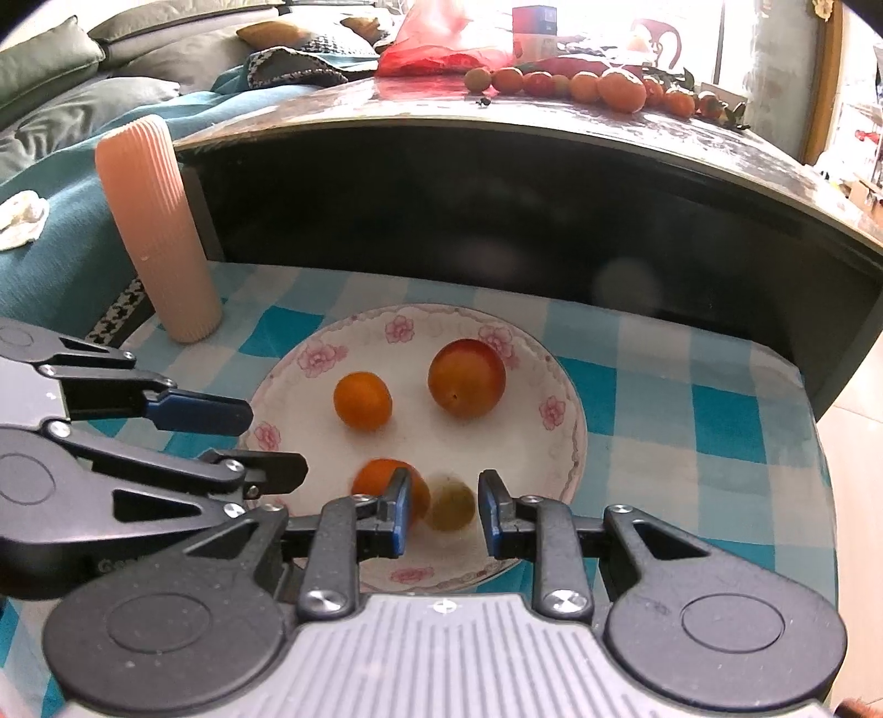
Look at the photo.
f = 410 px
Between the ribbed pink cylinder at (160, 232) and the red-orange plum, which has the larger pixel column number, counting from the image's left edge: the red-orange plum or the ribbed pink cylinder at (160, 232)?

the red-orange plum

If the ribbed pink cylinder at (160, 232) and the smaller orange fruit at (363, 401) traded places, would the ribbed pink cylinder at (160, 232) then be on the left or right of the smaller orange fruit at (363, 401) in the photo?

right

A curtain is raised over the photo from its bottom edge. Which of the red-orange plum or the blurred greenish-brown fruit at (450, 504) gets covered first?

the blurred greenish-brown fruit

